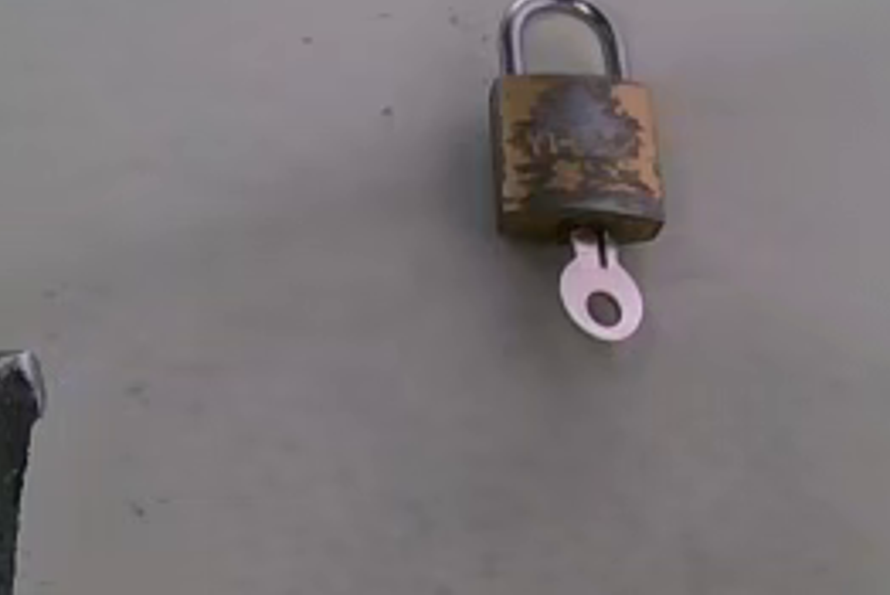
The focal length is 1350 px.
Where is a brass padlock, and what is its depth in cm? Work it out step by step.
Location: (572, 130)
Edge pixels: (495, 120), (654, 111)
Size in the image = sqrt((654 - 495)^2 + (120 - 111)^2) = 159 px
Physical size: about 2.4 cm
Depth = focal length * physical size / size in the image = 1350 * 2.4 / 159 = 20.4 cm
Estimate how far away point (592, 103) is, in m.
0.200
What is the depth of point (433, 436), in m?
0.182
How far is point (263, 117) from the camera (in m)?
0.203
